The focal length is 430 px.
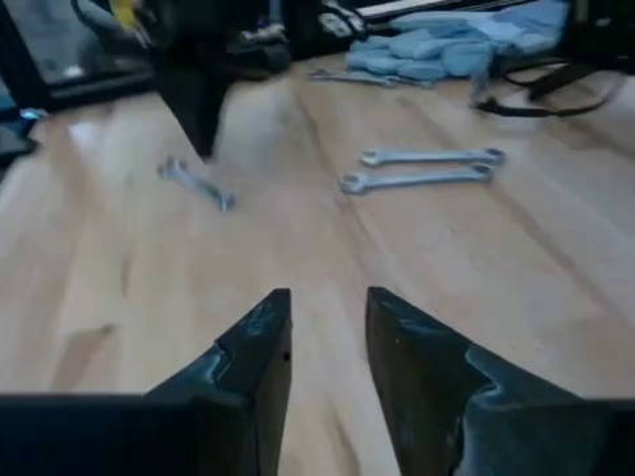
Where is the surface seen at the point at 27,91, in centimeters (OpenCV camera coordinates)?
(-36.0, -18.1, 50.9)

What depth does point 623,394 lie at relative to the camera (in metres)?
0.204

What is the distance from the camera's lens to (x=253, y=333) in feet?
0.254

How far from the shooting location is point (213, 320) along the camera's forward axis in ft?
0.837

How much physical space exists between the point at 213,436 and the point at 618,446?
3.4 centimetres

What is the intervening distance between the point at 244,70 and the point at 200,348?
0.253 m

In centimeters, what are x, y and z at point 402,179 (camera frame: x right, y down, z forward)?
(6.6, -4.6, 34.6)

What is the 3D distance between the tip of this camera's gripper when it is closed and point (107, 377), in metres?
0.179

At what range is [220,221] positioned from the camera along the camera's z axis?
12.86 inches

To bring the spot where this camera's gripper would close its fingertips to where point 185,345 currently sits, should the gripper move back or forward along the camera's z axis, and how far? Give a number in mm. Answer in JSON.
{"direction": "forward", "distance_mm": 134}

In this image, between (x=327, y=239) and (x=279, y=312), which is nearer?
(x=279, y=312)

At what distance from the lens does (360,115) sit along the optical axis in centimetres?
43.5

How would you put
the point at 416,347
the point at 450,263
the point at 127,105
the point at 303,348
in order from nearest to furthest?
1. the point at 416,347
2. the point at 303,348
3. the point at 450,263
4. the point at 127,105

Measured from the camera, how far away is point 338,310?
25.4cm

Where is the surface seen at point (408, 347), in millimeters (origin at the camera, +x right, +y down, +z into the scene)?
(16, 20, 80)

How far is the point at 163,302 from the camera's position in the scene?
0.884ft

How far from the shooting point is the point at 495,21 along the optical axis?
533mm

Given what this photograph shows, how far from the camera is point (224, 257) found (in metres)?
0.296

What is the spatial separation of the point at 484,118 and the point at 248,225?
245 mm

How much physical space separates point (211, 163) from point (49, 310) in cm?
18.5

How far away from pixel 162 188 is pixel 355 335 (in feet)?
0.740

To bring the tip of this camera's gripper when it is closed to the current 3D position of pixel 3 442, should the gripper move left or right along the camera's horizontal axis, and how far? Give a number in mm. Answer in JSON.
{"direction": "left", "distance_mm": 29}

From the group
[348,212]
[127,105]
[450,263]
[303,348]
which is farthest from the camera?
[127,105]

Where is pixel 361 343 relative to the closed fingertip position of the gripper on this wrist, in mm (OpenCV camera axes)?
(21, 38, 126)

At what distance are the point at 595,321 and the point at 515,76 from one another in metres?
0.320

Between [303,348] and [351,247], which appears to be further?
[351,247]

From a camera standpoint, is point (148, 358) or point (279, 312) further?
point (148, 358)
